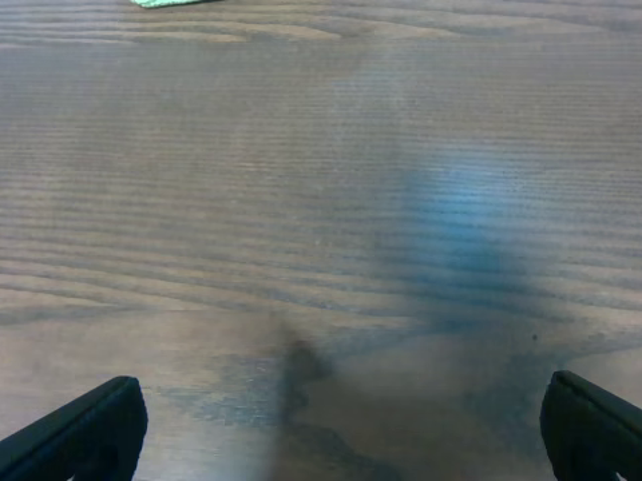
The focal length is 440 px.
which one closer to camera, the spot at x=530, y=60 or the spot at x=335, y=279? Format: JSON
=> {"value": "spot at x=335, y=279"}
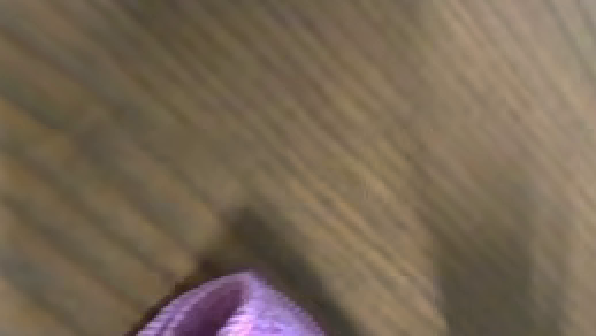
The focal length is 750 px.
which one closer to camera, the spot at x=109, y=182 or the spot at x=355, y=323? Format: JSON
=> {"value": "spot at x=109, y=182"}
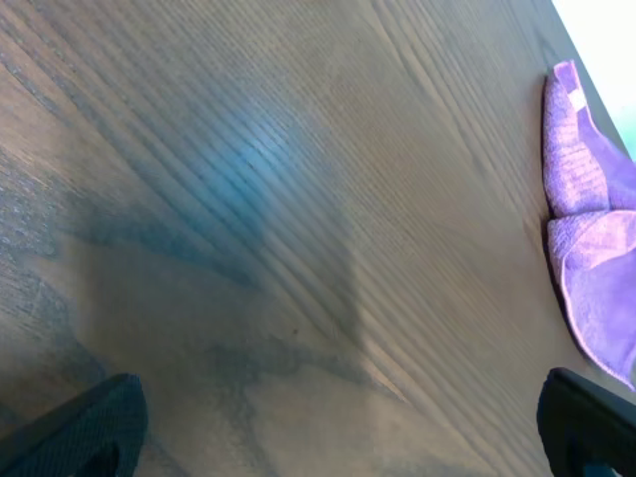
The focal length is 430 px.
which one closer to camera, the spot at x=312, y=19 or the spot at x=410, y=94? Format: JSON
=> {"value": "spot at x=312, y=19"}
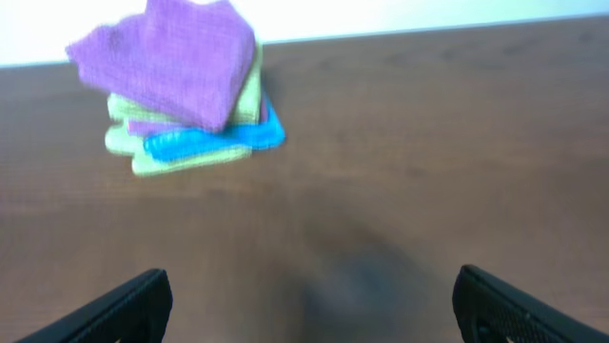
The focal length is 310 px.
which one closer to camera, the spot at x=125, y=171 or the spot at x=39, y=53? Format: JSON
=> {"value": "spot at x=125, y=171"}
